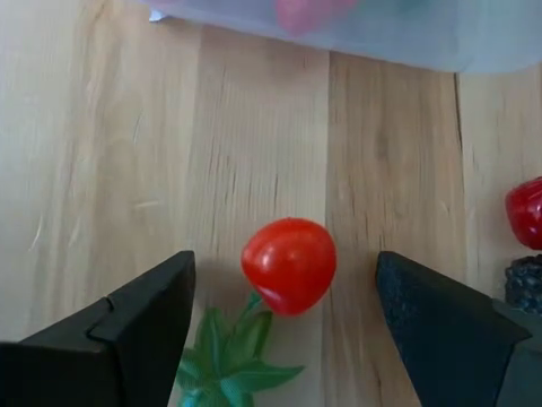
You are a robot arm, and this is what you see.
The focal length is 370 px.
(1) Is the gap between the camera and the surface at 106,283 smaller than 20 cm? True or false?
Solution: True.
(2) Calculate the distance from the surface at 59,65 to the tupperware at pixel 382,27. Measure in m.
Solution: 0.113
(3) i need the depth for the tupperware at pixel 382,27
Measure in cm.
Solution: 12.8
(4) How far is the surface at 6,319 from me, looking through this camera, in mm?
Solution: 108
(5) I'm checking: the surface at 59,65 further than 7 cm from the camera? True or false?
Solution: True.
